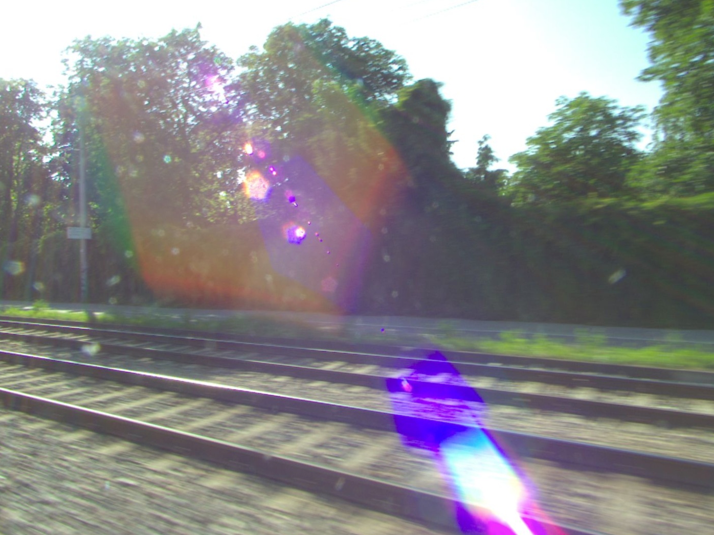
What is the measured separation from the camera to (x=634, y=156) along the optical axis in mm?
19487

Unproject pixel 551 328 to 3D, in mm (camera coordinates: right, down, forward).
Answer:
(4607, 1402, 12044)

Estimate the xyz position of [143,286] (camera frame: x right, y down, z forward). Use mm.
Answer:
(-8982, 772, 20905)

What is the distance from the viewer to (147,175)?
22685mm

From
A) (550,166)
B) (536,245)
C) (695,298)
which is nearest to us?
(695,298)

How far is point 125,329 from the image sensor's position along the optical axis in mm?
13198

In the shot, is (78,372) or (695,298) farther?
(695,298)

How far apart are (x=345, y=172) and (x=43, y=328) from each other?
33.6 feet

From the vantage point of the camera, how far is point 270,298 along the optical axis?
58.7 feet

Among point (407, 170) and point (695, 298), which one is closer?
point (695, 298)

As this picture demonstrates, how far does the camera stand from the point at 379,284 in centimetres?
1535

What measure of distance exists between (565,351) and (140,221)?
21.3m

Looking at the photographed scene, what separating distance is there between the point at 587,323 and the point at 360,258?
21.6ft

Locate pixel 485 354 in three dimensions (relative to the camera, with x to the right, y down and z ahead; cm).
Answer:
(214, 139, 840)

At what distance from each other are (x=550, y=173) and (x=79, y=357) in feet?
62.7

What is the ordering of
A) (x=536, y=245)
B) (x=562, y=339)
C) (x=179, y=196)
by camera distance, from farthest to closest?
1. (x=179, y=196)
2. (x=536, y=245)
3. (x=562, y=339)

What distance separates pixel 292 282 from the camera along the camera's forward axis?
17.2 m

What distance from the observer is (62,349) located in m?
10.5

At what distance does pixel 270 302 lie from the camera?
701 inches

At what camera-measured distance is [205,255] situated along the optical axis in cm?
1910

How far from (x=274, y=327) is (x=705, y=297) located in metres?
9.61

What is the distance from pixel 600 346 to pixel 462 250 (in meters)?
6.05

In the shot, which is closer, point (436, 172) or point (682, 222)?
point (682, 222)
